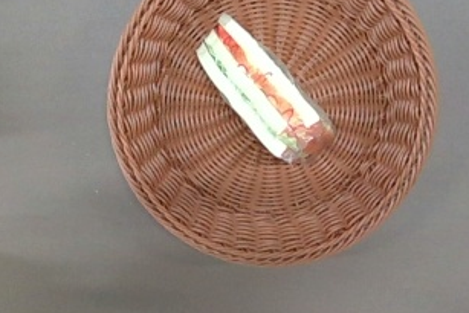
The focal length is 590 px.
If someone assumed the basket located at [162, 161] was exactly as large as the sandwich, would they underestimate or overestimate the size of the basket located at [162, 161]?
Underestimate.
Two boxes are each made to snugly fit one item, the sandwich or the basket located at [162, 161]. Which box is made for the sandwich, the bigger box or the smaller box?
The smaller box.
